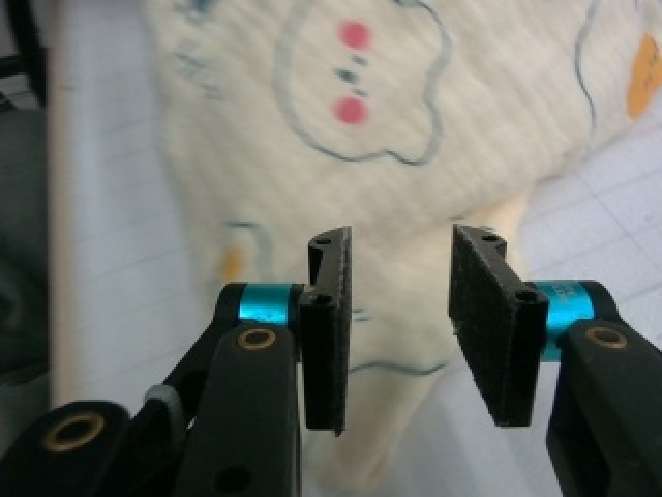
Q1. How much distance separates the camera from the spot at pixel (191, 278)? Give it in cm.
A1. Roughly 16.3 centimetres from the viewpoint.

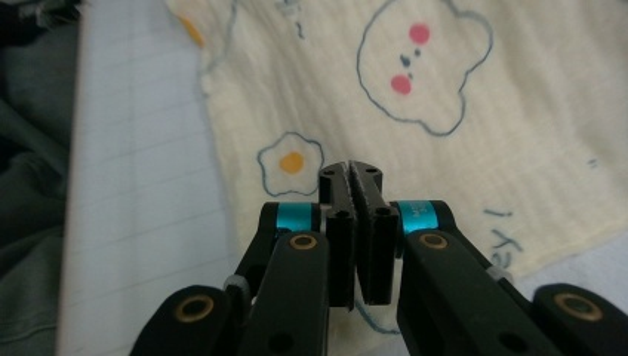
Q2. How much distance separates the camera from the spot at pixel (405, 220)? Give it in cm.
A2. Roughly 7.9 centimetres from the viewpoint.

